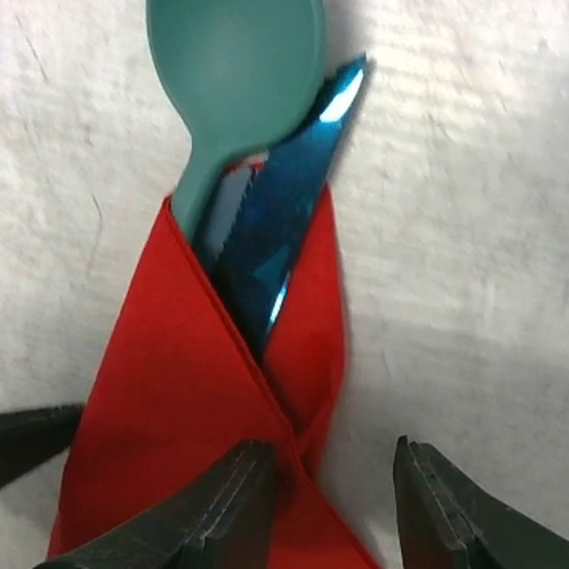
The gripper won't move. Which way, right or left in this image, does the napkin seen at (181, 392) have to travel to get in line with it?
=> Right.
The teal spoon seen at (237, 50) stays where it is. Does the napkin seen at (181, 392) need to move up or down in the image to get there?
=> Up.
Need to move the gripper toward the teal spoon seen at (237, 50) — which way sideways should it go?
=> Left.
